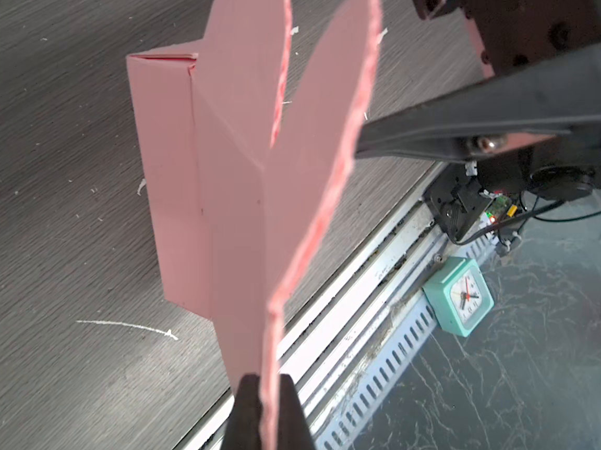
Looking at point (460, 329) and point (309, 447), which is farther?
point (460, 329)

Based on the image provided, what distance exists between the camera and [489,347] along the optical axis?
47.0cm

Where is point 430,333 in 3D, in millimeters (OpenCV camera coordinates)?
(143, 112, 424)

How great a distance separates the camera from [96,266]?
0.260 metres

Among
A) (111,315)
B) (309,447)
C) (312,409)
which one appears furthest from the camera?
(312,409)

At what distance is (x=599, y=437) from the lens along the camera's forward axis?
1.878ft

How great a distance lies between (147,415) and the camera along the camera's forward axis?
278mm

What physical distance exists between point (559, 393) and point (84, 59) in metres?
0.676

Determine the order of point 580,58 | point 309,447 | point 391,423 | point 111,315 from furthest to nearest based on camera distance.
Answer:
point 391,423 > point 111,315 > point 580,58 > point 309,447

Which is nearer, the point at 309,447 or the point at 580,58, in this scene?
the point at 309,447

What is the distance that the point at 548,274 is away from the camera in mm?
536

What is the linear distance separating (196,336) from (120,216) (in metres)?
0.114

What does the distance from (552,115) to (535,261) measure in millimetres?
489

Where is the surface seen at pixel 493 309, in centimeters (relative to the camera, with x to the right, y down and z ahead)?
(23.7, 9.7, 47.7)

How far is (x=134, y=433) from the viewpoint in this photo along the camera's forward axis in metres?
0.273

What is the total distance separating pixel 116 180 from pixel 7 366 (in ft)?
0.475

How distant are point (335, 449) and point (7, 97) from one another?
40.2 cm

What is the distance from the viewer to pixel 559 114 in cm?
10.6

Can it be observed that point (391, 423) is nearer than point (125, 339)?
No

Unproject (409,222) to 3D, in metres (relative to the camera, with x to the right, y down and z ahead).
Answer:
(0.122, -0.005, 0.420)

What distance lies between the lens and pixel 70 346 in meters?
0.250

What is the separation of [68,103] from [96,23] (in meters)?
0.069

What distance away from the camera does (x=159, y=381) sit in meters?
0.283
